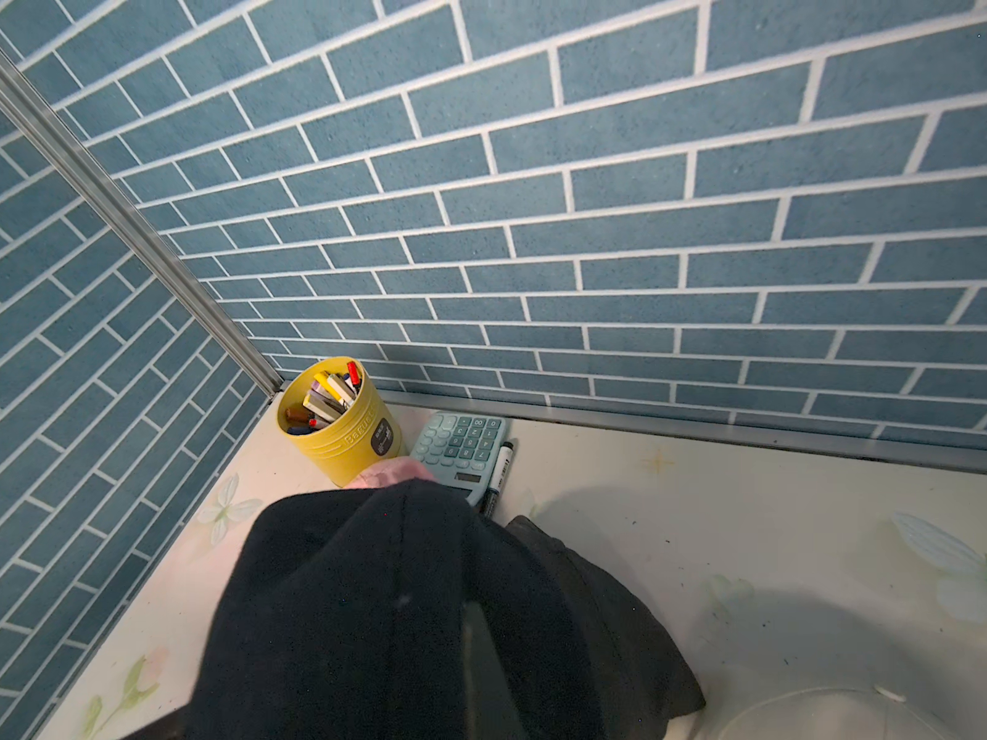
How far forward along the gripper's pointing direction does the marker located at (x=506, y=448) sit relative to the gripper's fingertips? 38 centimeters.
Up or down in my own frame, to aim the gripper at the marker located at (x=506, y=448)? Down.
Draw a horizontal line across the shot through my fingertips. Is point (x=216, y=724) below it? Yes.
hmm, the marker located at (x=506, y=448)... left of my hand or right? Right.
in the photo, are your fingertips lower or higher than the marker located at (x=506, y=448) Lower.
